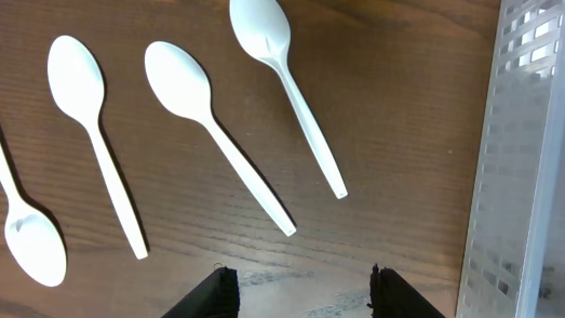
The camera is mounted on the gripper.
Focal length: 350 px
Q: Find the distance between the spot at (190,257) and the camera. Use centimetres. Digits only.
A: 26.0
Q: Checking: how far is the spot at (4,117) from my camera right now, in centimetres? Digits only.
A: 26.1
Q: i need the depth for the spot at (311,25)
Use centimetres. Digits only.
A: 24.9
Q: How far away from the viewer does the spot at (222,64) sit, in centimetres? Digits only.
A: 25.3
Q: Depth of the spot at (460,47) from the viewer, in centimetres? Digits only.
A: 24.6
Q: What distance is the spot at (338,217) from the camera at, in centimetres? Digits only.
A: 25.4
